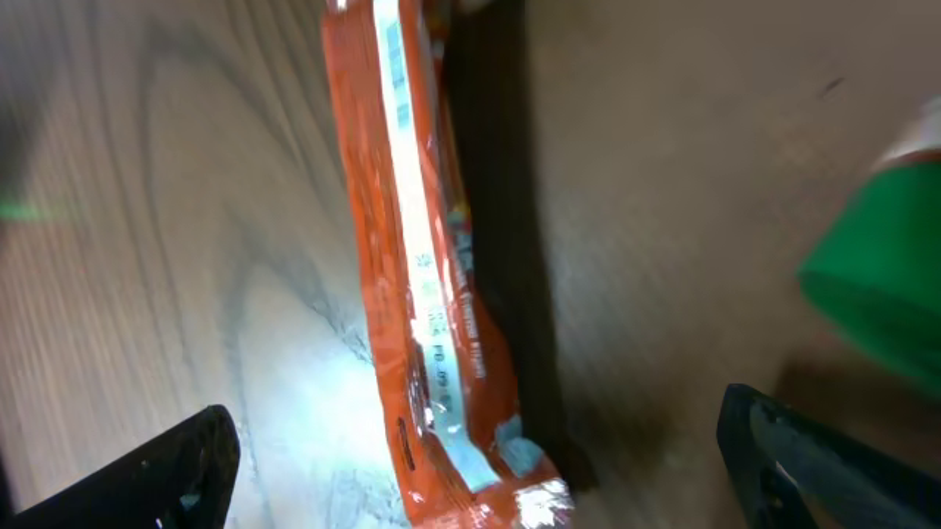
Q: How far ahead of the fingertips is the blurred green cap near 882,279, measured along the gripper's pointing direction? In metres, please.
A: 0.029 m
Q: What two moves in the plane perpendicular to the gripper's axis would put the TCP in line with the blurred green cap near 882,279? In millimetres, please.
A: 99 mm right, 21 mm up
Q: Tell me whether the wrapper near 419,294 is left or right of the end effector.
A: left
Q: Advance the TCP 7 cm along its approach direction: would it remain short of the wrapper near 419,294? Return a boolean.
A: false
